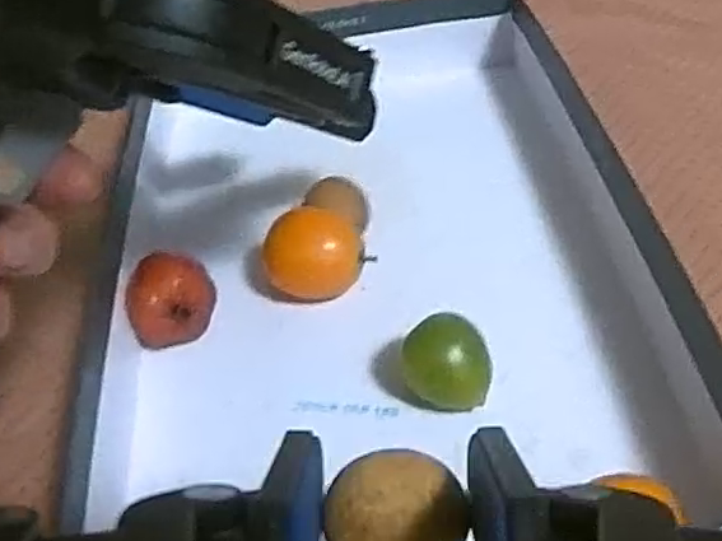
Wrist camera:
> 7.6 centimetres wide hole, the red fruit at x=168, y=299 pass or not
yep
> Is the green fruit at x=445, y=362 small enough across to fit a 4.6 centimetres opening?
yep
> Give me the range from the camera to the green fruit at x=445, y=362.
roughly 27.3 centimetres
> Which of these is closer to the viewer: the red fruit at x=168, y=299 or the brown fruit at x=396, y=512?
the brown fruit
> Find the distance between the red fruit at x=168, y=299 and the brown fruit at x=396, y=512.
roughly 19.1 centimetres
